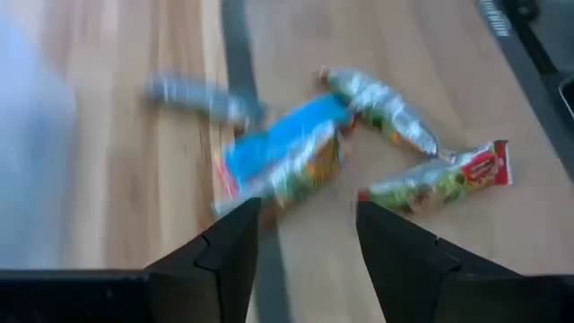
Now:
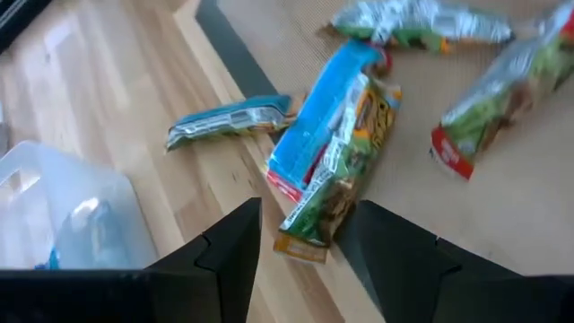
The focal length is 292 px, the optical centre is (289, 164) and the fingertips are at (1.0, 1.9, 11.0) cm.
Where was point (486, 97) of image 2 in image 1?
[403, 186]
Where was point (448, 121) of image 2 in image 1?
[373, 190]
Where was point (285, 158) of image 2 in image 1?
[240, 156]
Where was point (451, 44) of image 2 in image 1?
[399, 138]
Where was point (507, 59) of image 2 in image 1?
[426, 168]
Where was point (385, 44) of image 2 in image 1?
[356, 113]
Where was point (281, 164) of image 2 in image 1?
[234, 159]
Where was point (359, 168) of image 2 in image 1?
[296, 195]
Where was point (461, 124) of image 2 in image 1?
[380, 196]
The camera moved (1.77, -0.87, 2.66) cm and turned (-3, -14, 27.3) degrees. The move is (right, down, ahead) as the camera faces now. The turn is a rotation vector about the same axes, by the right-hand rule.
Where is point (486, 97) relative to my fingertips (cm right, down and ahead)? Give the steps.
In image 1: (403, 186)
Lens distortion: small
With the camera's turn undone = (403, 186) rotated by (3, 14, -27.3) degrees = (487, 92)
Shift in y = 92 - 97 = -5 px, too small to triangulate
Depth by eye ≈ 15.7 cm
Right of the camera ≈ 10.8 cm
Down from the camera ≈ -3.6 cm
From the fingertips = (right, down, depth) - fingertips = (10.8, -3.6, 15.7) - (1.0, 1.9, 11.0) = (9.8, -5.5, 4.7) cm
Between the fingers? no
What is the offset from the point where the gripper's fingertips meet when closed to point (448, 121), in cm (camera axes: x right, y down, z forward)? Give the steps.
In image 1: (373, 190)
Lens distortion: small
With the camera's turn undone = (373, 190) rotated by (3, 14, -27.3) degrees = (454, 113)
Shift in y = 113 - 121 = -8 px, too small to triangulate
Depth by eye ≈ 15.9 cm
Right of the camera = (x - centre x) · depth / focal length = (448 - 289) · 15.9 / 292 = 8.7 cm
Down from the camera = (y - centre y) · depth / focal length = (121 - 164) · 15.9 / 292 = -2.3 cm
From the fingertips = (right, down, depth) - fingertips = (8.7, -2.3, 15.9) - (1.0, 1.9, 11.0) = (7.7, -4.2, 4.9) cm
Between the fingers? no
